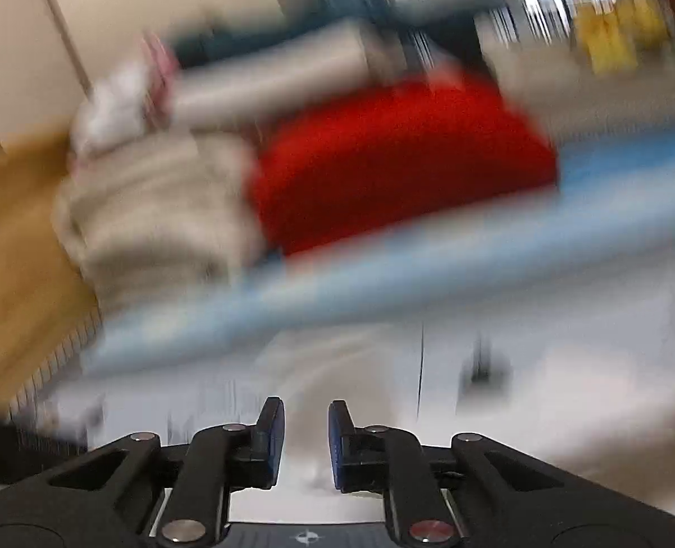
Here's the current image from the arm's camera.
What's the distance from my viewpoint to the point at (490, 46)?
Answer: approximately 108.0 centimeters
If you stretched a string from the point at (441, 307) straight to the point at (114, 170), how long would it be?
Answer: approximately 80.4 centimeters
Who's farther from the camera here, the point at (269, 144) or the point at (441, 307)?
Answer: the point at (269, 144)
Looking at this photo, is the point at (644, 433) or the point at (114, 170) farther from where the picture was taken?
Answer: the point at (114, 170)
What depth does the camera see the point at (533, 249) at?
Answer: approximately 55.1 centimeters
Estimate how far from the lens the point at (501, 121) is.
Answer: approximately 65.5 centimeters
